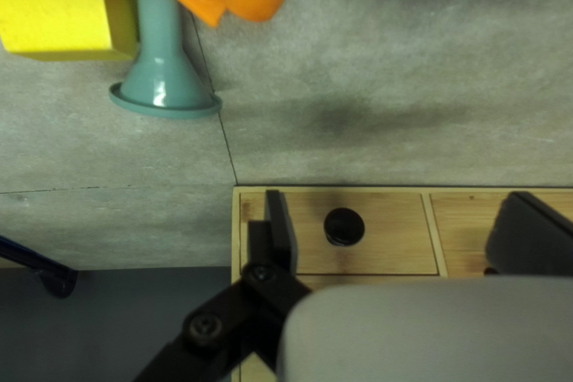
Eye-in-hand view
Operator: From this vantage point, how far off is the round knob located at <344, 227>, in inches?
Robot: Depth: 11.3 in.
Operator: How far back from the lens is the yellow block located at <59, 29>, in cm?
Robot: I'd estimate 13.0 cm.
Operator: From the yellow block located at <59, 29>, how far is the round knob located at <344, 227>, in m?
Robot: Roughly 0.228 m.
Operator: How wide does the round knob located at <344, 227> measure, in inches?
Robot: About 1.2 in, judging by the image.
